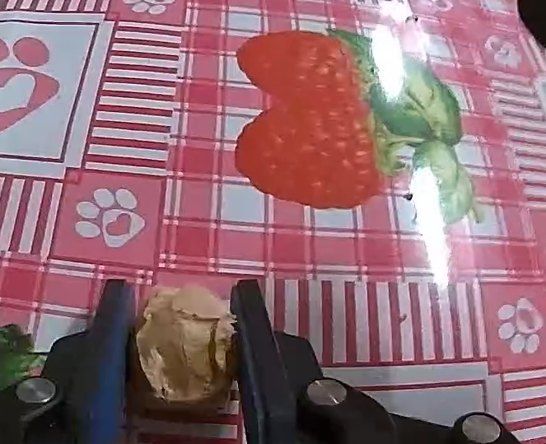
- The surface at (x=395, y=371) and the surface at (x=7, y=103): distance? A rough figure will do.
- 14 cm
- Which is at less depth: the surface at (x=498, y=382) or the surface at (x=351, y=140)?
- The surface at (x=498, y=382)
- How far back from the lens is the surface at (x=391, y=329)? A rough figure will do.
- 14 cm
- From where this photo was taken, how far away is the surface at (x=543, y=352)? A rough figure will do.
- 14 cm
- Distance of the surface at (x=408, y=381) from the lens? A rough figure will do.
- 13 cm
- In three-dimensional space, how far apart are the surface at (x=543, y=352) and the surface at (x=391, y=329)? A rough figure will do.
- 6 cm
